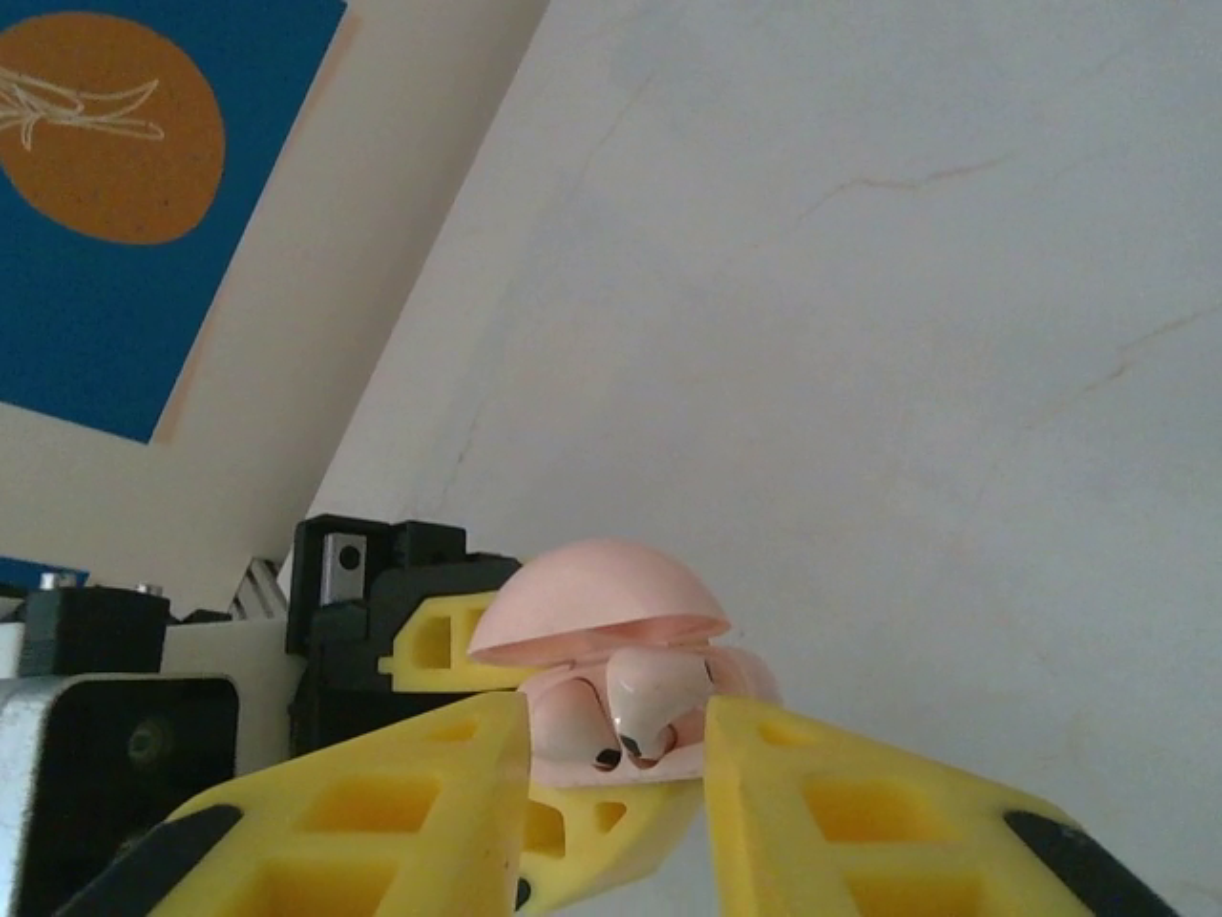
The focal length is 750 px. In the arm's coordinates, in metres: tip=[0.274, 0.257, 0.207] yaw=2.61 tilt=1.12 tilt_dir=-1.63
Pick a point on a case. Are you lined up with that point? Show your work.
Case: at (631, 679)
Going straight down, the gripper lands at: (1062, 787)
Offset right in the image ≈ -0.010 m
Offset up in the image ≈ 0.008 m
Image right, in the arm's axes = (cos(yaw), sin(yaw)) = (cos(2.61), sin(2.61)) = (-0.862, 0.507)
Image up, in the arm's axes = (-sin(yaw), cos(yaw)) = (-0.507, -0.862)
Move = offset right × image right + offset up × image up = -0.010 × (-0.862, 0.507) + 0.008 × (-0.507, -0.862) = (0.005, -0.012) m
Goal = tip + move = (0.274, 0.257) + (0.005, -0.012) = (0.279, 0.245) m
Length of the move = √(0.005² + (-0.012)²) = 0.013 m
Lined up (within 0.02 m)? 0.013 < 0.02, so yes
